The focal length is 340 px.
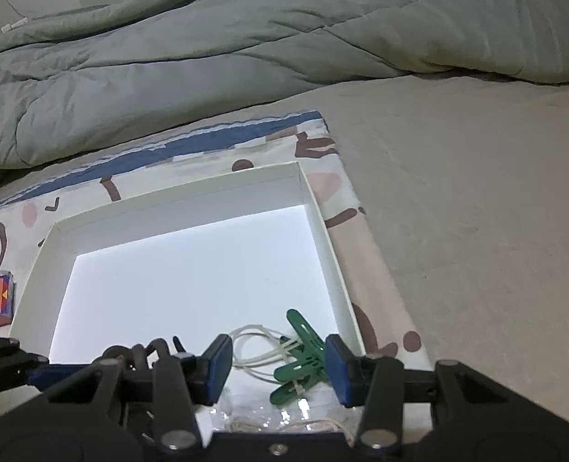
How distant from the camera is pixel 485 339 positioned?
0.723ft

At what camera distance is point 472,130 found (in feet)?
1.393

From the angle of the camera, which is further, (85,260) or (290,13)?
(290,13)

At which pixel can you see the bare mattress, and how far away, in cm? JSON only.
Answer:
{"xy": [504, 214], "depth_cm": 30.6}

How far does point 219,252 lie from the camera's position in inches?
12.09

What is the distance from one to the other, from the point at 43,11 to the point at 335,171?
1153mm

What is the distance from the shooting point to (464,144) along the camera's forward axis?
1.318 feet

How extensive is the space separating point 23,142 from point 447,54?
82.0cm

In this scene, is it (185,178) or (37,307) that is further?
(185,178)

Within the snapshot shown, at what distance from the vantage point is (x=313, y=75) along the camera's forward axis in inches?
21.49

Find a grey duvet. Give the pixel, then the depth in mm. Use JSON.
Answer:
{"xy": [229, 45], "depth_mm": 512}

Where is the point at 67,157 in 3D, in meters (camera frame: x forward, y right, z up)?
(0.554, -0.419, 0.150)

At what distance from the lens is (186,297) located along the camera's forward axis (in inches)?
10.81

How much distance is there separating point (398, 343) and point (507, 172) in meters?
0.294

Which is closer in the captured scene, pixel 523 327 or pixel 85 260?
pixel 523 327

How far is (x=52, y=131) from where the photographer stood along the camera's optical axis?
50.4 cm

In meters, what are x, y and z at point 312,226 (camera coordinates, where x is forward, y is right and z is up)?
(0.298, 0.025, 0.004)

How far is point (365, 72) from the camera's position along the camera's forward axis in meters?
0.561

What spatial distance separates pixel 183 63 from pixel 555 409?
2.163ft
